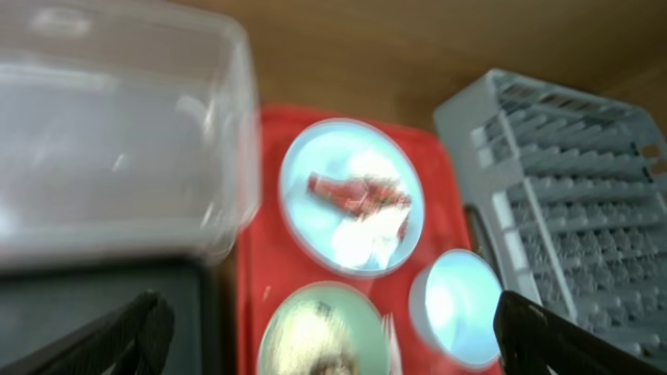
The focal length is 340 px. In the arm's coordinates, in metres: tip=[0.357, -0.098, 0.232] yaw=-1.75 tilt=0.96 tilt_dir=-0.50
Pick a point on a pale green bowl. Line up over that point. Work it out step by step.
Pale green bowl: at (335, 293)
Where the gripper would land: (223, 331)
Error right in the image ≈ 0.098 m
Error up in the image ≈ 0.036 m
Image right, in the arm's axes = (cos(yaw), sin(yaw)) = (cos(-1.75), sin(-1.75)) = (-0.178, -0.984)
Image up, in the arm's axes = (-sin(yaw), cos(yaw)) = (0.984, -0.178)
Move = error right · image right + error up · image up = 0.098 · (-0.178, -0.984) + 0.036 · (0.984, -0.178) = (0.018, -0.103) m
Goal = tip + move = (0.357, -0.098) + (0.018, -0.103) = (0.375, -0.201) m
Distance to move = √(0.018² + (-0.103)²) = 0.105 m
Lined up already (within 0.02 m)? 0.105 ≥ 0.02, so no
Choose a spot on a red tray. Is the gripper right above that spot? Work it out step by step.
Red tray: at (276, 269)
Where the gripper would land: (223, 331)
Error right in the image ≈ 0.047 m
Error up in the image ≈ 0.058 m
Image right, in the arm's axes = (cos(yaw), sin(yaw)) = (cos(-1.75), sin(-1.75)) = (-0.178, -0.984)
Image up, in the arm's axes = (-sin(yaw), cos(yaw)) = (0.984, -0.178)
Move = error right · image right + error up · image up = 0.047 · (-0.178, -0.984) + 0.058 · (0.984, -0.178) = (0.049, -0.057) m
Goal = tip + move = (0.357, -0.098) + (0.049, -0.057) = (0.406, -0.155) m
Distance to move = √(0.049² + (-0.057)²) = 0.075 m
Lined up (within 0.02 m)? 0.075 ≥ 0.02, so no
